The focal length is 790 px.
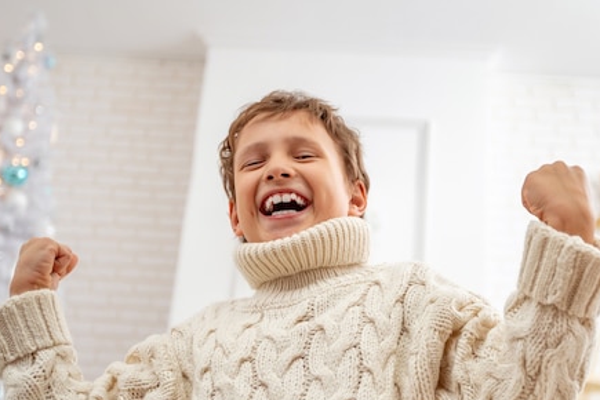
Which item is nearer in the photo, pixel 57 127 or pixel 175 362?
pixel 175 362

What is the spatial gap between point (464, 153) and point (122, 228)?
168 centimetres

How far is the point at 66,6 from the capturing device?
3.40m

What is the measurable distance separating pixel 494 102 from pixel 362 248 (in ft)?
9.87

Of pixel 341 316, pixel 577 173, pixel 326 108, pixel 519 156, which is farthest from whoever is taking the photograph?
pixel 519 156

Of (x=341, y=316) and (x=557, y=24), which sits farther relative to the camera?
(x=557, y=24)

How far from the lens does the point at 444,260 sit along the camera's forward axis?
11.0 feet

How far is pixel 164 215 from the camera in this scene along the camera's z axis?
3879 mm

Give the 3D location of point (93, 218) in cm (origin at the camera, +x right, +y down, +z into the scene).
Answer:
(-101, 9, 388)

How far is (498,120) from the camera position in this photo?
382 centimetres

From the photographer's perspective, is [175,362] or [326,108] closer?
[175,362]

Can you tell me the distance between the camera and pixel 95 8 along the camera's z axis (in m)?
3.41

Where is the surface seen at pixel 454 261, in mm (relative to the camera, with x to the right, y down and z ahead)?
(663, 263, 3359)

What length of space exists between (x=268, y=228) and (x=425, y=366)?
32cm

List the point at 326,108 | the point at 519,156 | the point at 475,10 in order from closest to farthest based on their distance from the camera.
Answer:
the point at 326,108 → the point at 475,10 → the point at 519,156

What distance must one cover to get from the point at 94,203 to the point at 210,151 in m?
0.72

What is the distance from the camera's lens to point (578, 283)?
0.62 meters

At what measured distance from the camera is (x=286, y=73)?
358 cm

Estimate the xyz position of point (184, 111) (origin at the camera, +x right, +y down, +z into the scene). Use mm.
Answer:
(-580, -447, 3947)

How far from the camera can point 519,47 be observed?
3542mm

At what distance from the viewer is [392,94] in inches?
139

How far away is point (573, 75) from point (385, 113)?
1040 mm

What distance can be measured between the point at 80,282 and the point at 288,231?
2986 mm
